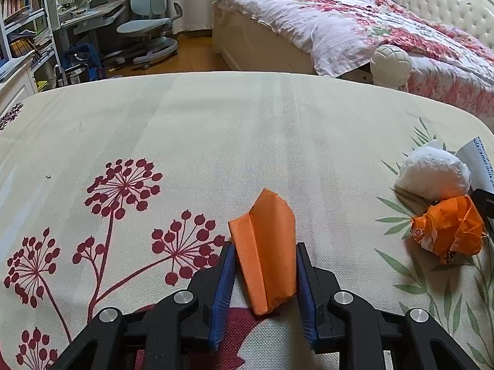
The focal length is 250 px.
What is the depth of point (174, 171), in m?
0.160
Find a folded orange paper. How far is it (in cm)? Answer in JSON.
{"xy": [264, 236], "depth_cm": 11.4}
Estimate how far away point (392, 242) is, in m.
0.135
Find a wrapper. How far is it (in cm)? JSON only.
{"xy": [450, 232], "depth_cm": 10.3}
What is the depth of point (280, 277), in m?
0.102
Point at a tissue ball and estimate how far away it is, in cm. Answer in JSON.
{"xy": [434, 175], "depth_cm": 13.8}
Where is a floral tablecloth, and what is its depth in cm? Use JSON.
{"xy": [224, 130], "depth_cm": 19.2}
